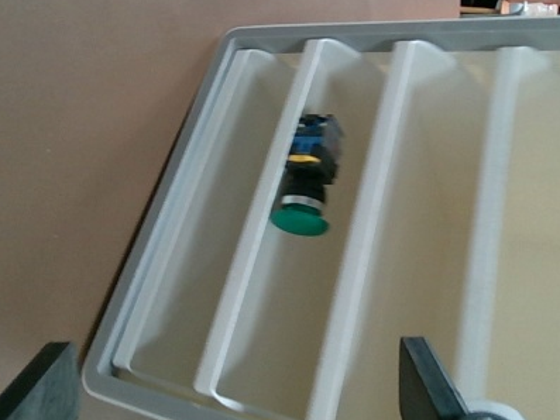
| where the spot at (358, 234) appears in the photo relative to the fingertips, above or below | Above. |
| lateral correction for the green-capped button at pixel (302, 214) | Right. |
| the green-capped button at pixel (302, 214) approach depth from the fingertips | 19.1 cm. |
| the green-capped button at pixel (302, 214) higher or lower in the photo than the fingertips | Higher. |
